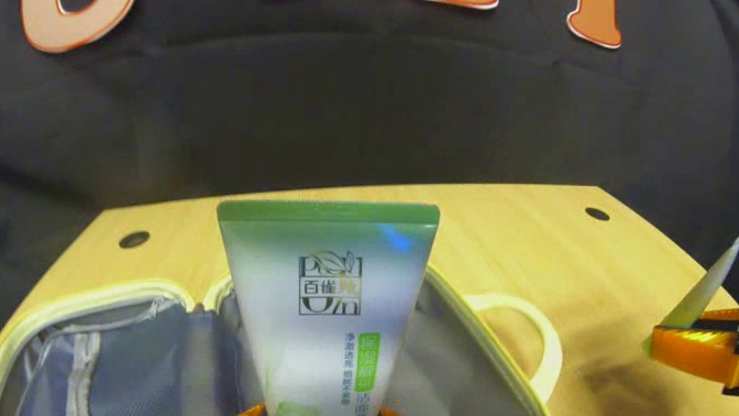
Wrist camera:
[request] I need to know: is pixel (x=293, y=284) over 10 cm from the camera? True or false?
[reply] false
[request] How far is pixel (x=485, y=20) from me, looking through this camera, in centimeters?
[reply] 49.0 cm
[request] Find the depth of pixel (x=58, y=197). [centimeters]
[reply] 50.4 cm
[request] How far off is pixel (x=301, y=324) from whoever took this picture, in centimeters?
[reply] 7.7 cm
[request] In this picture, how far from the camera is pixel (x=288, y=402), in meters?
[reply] 0.087 m
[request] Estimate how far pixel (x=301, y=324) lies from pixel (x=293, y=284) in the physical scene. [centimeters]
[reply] 1.3 cm
